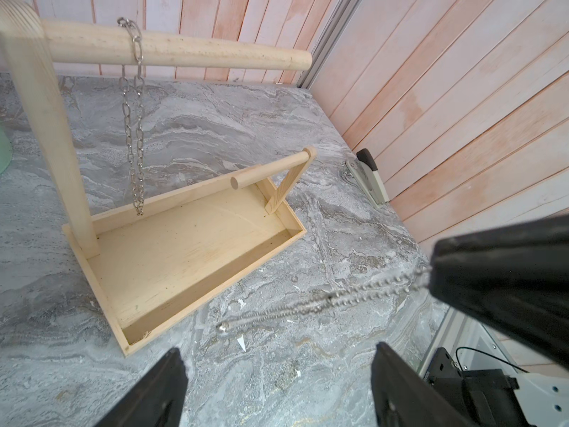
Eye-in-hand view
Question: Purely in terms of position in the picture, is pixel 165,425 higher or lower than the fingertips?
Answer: Lower.

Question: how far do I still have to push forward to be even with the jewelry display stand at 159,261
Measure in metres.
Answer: ~0.198 m.

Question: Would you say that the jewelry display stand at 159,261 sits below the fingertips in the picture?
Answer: No.

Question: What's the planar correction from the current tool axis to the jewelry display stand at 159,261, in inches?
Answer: 6.2 in left / 4.1 in down.

